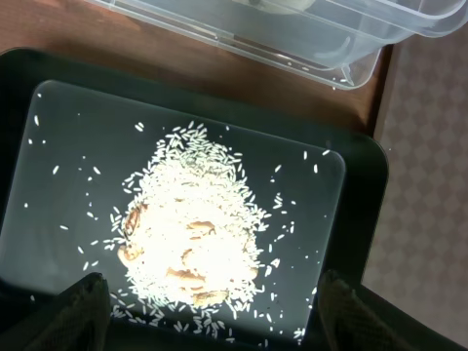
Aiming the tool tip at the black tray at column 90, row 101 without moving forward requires 90 mm left and 18 mm up.
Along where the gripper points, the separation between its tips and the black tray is 165 mm.
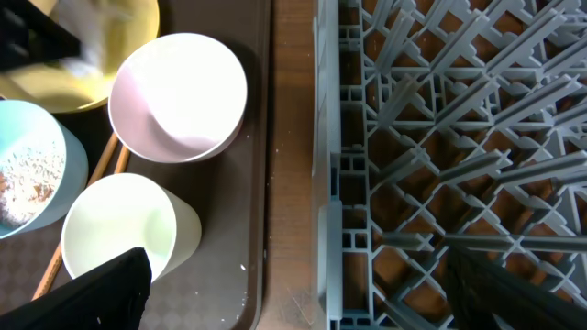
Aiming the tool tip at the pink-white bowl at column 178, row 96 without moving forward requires 112 mm left and 10 mm up.
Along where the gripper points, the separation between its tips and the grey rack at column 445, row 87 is 215 mm.
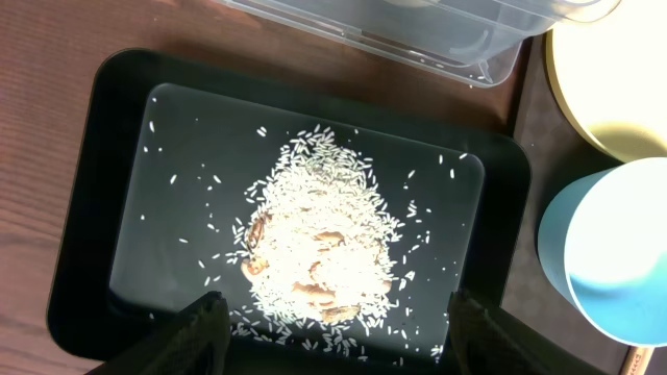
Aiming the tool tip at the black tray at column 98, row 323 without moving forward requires 159 mm left and 109 mm down.
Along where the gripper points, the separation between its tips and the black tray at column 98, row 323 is 91 mm.
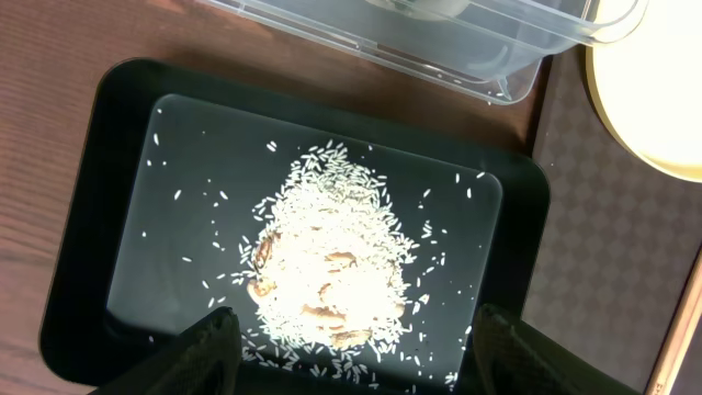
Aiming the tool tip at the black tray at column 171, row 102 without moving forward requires 120 mm left and 26 mm up.
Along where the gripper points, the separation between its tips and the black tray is 167 mm.
